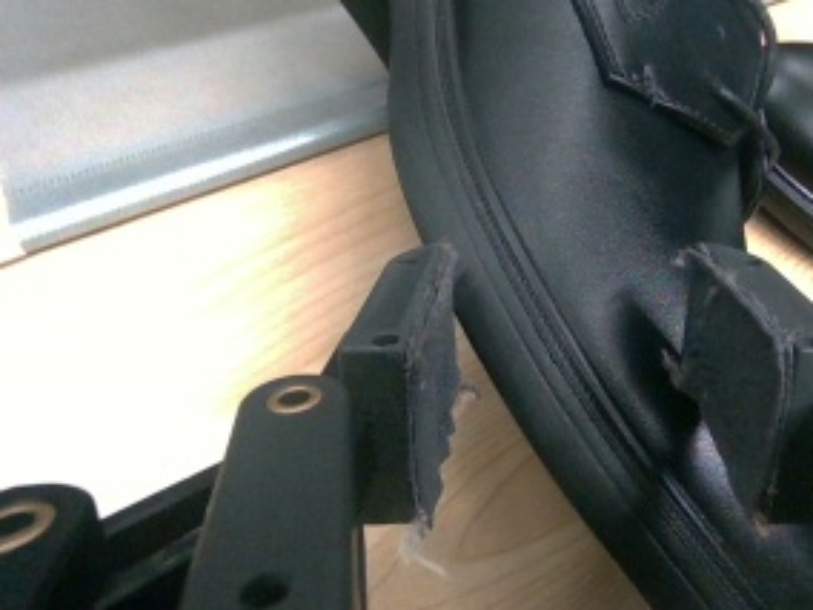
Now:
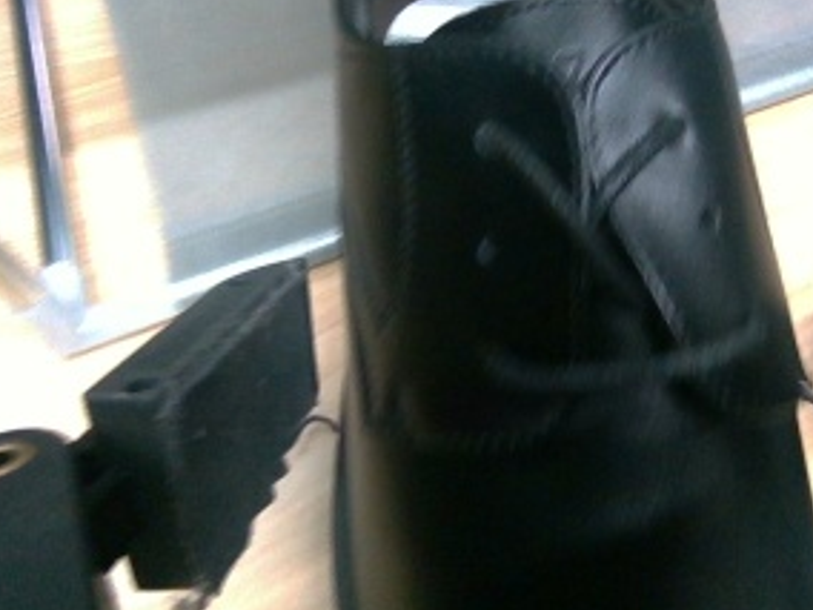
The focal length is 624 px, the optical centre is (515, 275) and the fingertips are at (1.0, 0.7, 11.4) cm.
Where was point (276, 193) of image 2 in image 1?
[119, 148]
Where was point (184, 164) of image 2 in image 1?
[23, 126]
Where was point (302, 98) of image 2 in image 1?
[143, 69]
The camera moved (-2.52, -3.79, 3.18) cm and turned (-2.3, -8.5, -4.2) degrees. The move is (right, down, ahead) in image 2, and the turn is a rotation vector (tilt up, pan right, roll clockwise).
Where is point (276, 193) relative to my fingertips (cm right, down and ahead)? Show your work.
In image 1: (119, 148)
Lens distortion: small
Without the rotation = (119, 148) rotated by (2.3, 8.5, 4.2) degrees = (246, 109)
Parallax in y = 109 - 193 = -84 px
Pixels from centre = 109 - 275 = -166 px
Depth = (focal length * move down - pixels from centre * move ahead) / parallax = (624 * (-3.79) - (-166) * 3.18) / (-84) = (-2364.96 - (-527.88)) / (-84) = -1837.08 / (-84) = 21.9 cm
Right of the camera = (x - centre x) * depth / focal length = (276 - 515) * 21.9 / 624 = -8.4 cm
Down from the camera = (y - centre y) * depth / focal length = (193 - 275) * 21.9 / 624 = -2.9 cm
Offset = (right, down, depth) - fingertips = (-8.4, -2.9, 21.9) - (1.0, 0.7, 11.4) = (-9.4, -3.6, 10.5) cm
Between the fingers? no
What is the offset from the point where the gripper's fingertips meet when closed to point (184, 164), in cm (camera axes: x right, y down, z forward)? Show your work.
In image 1: (23, 126)
Lens distortion: small
Without the rotation = (23, 126) rotated by (2.3, 8.5, 4.2) degrees = (166, 85)
Parallax in y = 85 - 164 = -79 px
Pixels from centre = 85 - 275 = -190 px
Depth = (focal length * move down - pixels from centre * move ahead) / parallax = (624 * (-3.79) - (-190) * 3.18) / (-79) = (-2364.96 - (-604.2)) / (-79) = -1760.76 / (-79) = 22.3 cm
Right of the camera = (x - centre x) * depth / focal length = (184 - 515) * 22.3 / 624 = -11.8 cm
Down from the camera = (y - centre y) * depth / focal length = (164 - 275) * 22.3 / 624 = -4.0 cm
Offset = (right, down, depth) - fingertips = (-11.8, -4.0, 22.3) - (1.0, 0.7, 11.4) = (-12.8, -4.7, 10.9) cm
Between the fingers? no
